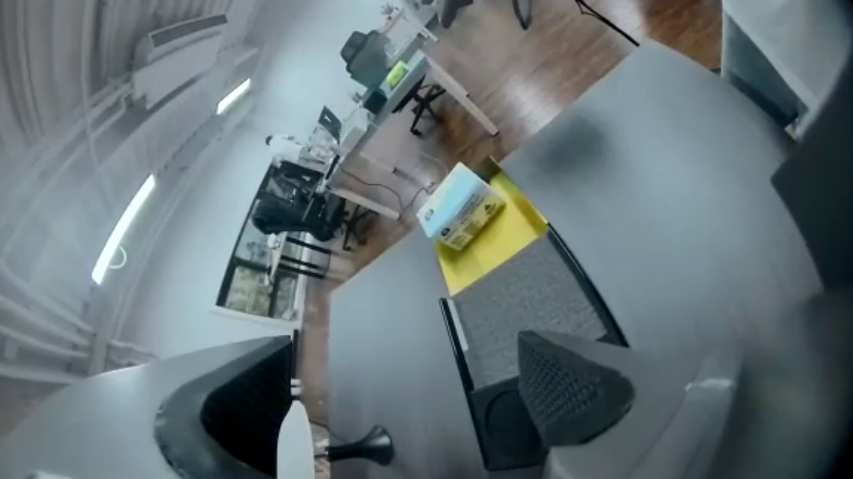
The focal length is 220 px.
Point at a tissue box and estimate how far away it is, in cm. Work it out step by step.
Location: (457, 206)
Opposite edges: (431, 237), (484, 181)
Span in the image = sqrt((484 - 431)^2 + (237 - 181)^2) = 77 px
Actual span ≈ 12.7 cm
Distance from the camera = focal length * actual span / span in the image = 220 * 12.7 / 77 = 36.3 cm
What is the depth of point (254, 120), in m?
4.272
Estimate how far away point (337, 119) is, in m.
1.852
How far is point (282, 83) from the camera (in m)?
3.795
